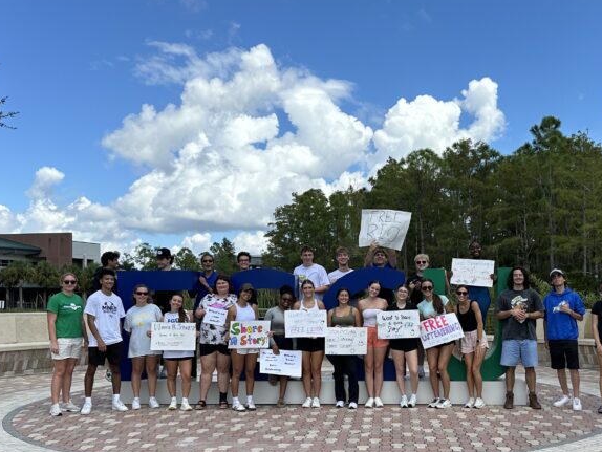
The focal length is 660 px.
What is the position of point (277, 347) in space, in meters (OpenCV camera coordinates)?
(-0.34, 1.83, 9.81)

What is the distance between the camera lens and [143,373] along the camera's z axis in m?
11.0

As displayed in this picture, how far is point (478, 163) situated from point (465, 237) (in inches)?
218

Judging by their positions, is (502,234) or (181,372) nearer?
(181,372)

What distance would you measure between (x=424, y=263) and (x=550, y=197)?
99.6 feet

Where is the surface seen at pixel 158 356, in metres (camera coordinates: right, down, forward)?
(-2.15, 2.00, 10.15)

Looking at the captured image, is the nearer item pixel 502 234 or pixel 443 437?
pixel 443 437

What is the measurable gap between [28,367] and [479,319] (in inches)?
413

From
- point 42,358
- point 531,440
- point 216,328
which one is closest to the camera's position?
point 531,440

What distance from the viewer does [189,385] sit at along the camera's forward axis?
9.74 m

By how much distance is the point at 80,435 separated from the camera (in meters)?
8.09

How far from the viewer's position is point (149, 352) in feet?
31.9

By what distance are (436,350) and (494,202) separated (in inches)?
1290

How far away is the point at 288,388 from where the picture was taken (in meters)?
10.0

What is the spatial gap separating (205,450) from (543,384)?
23.5ft

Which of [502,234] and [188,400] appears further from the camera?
[502,234]

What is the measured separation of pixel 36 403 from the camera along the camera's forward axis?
10522mm

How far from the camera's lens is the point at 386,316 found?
30.8 ft

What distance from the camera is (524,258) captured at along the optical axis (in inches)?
1517

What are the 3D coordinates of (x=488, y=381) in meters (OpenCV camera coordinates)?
(2.90, 2.40, 9.84)

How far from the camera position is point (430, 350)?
375 inches

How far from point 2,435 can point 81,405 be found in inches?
85.2

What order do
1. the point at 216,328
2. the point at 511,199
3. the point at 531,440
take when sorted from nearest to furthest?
the point at 531,440 < the point at 216,328 < the point at 511,199
